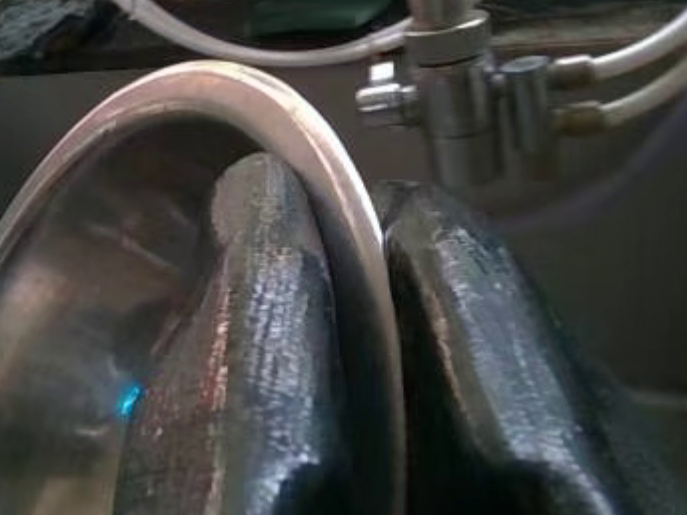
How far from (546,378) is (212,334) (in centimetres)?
2.6

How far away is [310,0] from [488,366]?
1.118 ft

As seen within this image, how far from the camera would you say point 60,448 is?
6.41 inches

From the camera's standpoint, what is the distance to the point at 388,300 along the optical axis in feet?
0.25

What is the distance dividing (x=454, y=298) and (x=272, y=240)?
17 millimetres

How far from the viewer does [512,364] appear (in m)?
0.07

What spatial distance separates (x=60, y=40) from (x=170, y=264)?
12.60 inches

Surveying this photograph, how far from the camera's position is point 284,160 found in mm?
96

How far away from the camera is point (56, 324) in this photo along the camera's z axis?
0.16 metres

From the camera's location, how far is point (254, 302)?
0.218 ft

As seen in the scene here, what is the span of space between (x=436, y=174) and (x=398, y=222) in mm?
171

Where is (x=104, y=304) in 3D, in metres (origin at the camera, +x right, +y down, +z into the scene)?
(-0.049, 0.010, 0.161)

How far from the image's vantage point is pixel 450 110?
0.24 meters

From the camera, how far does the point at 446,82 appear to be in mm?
235

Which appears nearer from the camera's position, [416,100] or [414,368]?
[414,368]

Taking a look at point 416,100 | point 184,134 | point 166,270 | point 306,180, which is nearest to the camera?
point 306,180

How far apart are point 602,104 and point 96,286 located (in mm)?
168

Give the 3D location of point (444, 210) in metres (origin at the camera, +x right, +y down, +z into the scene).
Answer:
(0.010, -0.005, 0.086)

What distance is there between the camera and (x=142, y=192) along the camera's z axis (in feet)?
0.48

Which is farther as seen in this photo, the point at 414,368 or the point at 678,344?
the point at 678,344

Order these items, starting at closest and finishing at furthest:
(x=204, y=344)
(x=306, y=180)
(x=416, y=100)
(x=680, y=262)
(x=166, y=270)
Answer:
1. (x=204, y=344)
2. (x=306, y=180)
3. (x=166, y=270)
4. (x=416, y=100)
5. (x=680, y=262)

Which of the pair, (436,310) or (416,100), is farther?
(416,100)

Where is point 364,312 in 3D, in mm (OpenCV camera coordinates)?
(2, 5, 77)
